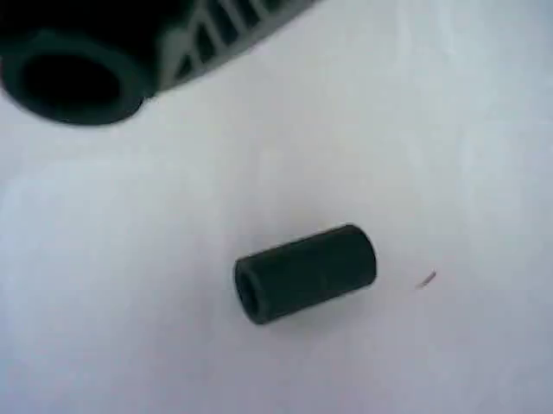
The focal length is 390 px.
[INFO] the surface at [447, 77] z-depth (m): 0.211
[INFO] depth at the surface at [474, 84] (m): 0.209
[INFO] 3D distance between the surface at [474, 84] and the surface at [447, 77] (m): 0.015
